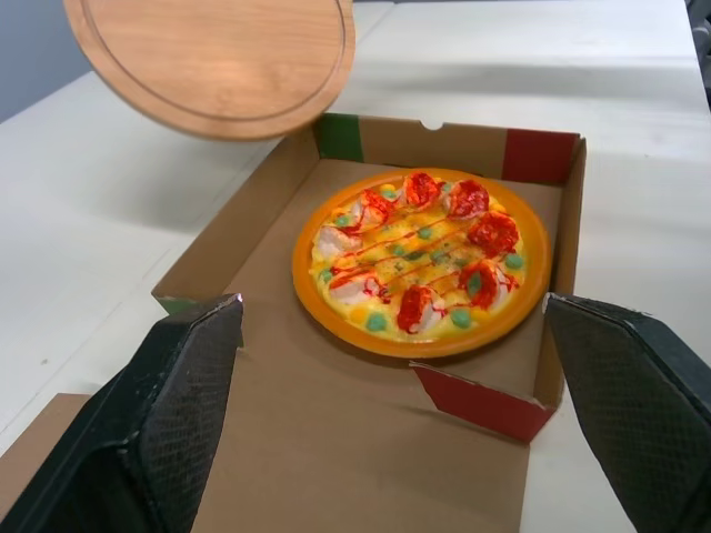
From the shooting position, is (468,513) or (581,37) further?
(581,37)

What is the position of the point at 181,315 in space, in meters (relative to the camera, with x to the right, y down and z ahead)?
(-0.032, 0.009, 0.079)

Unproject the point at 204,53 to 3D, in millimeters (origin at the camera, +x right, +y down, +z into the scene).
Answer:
(-102, -144, 293)

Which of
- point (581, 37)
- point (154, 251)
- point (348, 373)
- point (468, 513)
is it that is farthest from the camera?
point (581, 37)

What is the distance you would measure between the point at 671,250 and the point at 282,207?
284 mm

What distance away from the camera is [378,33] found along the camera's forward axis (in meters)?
0.614

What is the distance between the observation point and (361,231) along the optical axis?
31.1 centimetres

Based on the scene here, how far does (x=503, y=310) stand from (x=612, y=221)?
0.129 m

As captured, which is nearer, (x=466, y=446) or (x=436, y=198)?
(x=466, y=446)

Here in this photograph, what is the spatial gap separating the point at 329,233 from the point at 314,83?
4.36 inches

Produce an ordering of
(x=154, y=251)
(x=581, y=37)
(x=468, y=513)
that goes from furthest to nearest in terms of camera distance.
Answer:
(x=581, y=37) → (x=154, y=251) → (x=468, y=513)

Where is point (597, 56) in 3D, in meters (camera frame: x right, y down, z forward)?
(0.275, -0.240, 0.493)

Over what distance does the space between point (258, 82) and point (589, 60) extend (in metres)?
0.393

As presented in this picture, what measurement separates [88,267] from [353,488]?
27.9cm

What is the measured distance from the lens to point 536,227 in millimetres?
290

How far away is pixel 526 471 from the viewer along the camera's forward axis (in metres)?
0.204

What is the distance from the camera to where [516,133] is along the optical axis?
324mm

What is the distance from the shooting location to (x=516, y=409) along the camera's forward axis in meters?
0.195

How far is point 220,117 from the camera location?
0.928ft

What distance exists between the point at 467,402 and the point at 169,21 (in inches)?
11.82

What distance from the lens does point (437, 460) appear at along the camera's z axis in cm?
21.3

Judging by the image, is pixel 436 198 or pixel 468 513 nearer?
pixel 468 513

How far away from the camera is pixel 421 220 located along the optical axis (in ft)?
1.024
